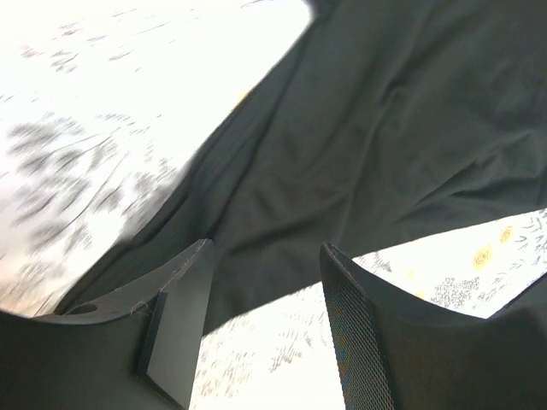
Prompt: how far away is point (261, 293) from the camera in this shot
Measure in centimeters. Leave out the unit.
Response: 28

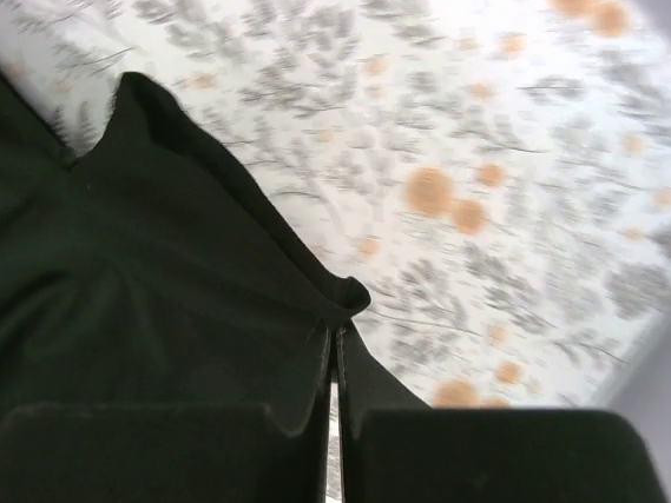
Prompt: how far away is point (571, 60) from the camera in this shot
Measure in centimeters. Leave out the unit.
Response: 38

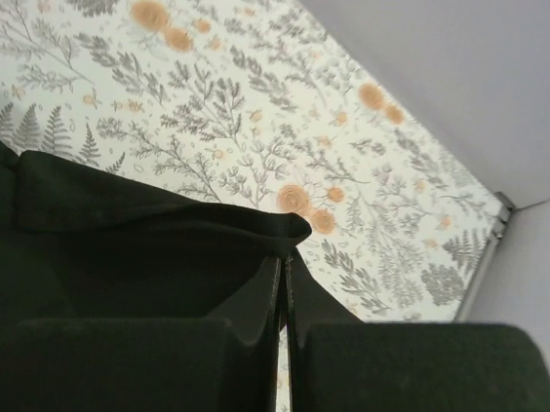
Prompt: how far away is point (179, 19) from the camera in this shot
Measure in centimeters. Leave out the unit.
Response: 44

